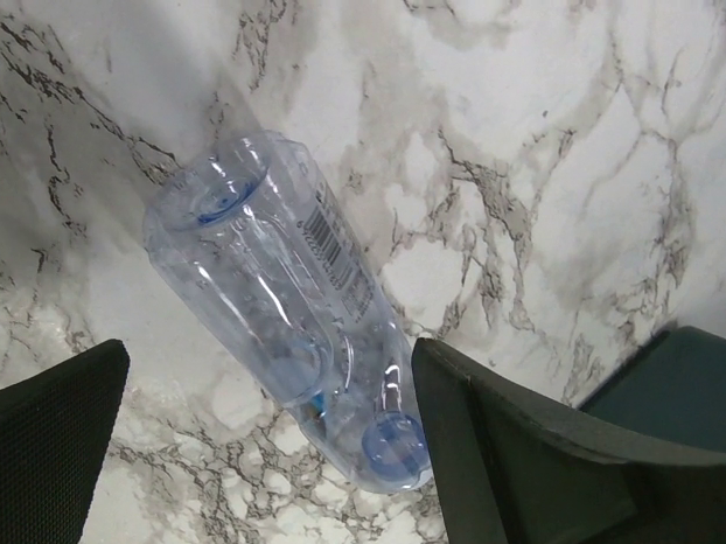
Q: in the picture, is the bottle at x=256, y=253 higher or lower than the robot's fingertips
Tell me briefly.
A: The bottle at x=256, y=253 is higher in the picture.
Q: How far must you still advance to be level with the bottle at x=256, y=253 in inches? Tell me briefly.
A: 1.9 in.
